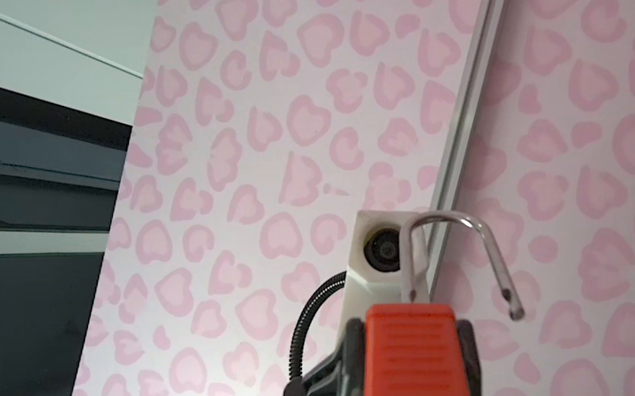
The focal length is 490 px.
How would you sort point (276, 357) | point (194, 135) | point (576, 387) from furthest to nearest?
1. point (194, 135)
2. point (276, 357)
3. point (576, 387)

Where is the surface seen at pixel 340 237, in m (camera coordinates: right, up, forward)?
(0.039, -0.056, 0.715)

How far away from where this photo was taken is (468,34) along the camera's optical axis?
651 mm

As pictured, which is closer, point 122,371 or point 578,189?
point 578,189

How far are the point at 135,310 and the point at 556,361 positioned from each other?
0.661 meters

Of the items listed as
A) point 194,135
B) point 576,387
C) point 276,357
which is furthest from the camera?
point 194,135

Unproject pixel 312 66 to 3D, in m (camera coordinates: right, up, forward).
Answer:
(0.000, 0.183, 0.758)

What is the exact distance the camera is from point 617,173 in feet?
1.814

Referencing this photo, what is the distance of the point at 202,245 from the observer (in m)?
0.816

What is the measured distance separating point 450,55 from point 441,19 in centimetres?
4.9

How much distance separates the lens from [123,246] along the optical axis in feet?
2.888

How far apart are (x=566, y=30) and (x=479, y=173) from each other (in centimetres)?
20.8

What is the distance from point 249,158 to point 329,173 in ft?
0.446

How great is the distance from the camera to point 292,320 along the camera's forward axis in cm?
73.8

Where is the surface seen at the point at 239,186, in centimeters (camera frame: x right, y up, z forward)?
(-11.2, 1.4, 79.7)

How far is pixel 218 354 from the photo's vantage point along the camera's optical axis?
786 millimetres

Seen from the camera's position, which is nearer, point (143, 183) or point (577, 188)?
point (577, 188)

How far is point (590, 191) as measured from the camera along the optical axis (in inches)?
22.26

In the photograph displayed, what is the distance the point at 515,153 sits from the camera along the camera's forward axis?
611mm

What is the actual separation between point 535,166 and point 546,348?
223 millimetres

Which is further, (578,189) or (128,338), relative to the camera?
(128,338)

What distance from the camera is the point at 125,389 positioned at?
2.796 feet

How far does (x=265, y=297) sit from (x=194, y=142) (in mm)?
265
